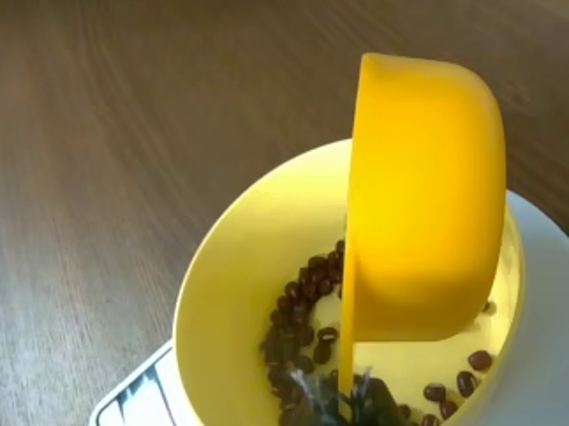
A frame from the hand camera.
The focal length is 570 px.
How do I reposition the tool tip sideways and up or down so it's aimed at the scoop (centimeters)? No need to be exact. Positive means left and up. -1, +3
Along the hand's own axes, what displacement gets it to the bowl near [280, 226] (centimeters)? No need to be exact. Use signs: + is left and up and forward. +3, -4, +13
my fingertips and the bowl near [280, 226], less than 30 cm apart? yes
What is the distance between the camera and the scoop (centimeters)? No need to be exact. 10
